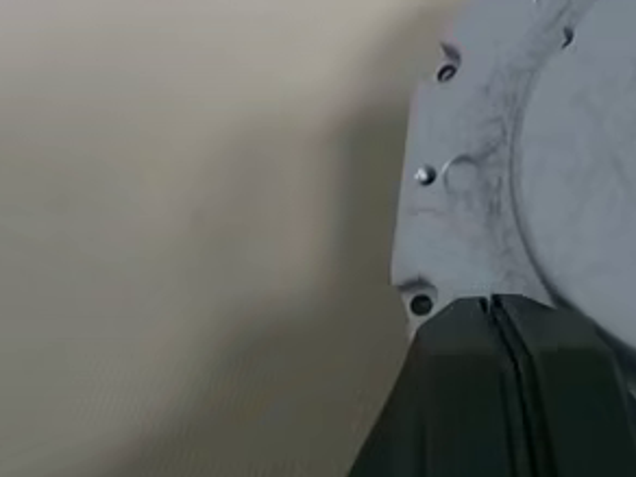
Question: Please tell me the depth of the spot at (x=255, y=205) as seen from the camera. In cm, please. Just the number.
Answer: 14.9

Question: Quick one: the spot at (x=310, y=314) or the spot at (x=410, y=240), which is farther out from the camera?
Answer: spot at (x=310, y=314)

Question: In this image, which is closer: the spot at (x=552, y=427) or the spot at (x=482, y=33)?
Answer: spot at (x=552, y=427)

